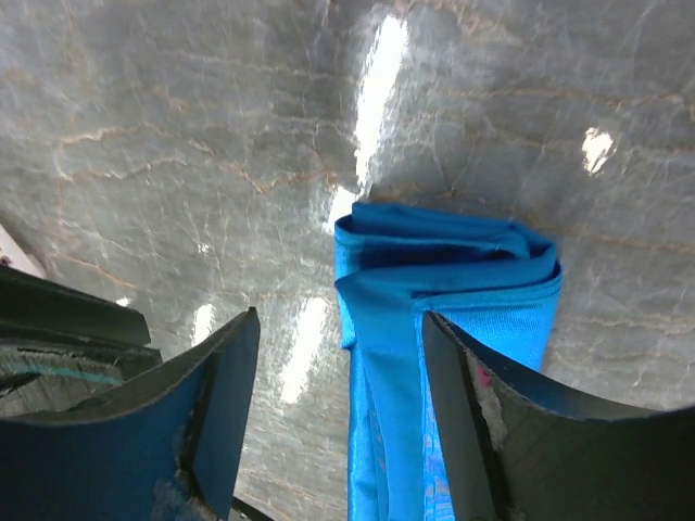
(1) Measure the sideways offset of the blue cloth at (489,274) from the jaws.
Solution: 53 mm right
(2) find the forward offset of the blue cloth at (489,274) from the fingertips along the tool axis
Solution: approx. 13 mm
